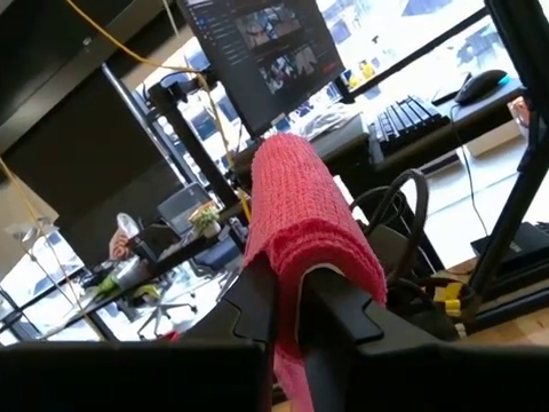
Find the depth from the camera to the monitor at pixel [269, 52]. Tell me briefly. 1.01 meters or so.
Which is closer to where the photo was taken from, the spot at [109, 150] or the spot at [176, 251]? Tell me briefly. The spot at [176, 251], it seems.
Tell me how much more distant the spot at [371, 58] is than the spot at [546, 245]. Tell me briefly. 2.40 meters behind.
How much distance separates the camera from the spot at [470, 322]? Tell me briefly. The spot at [470, 322] sits about 0.58 meters away.
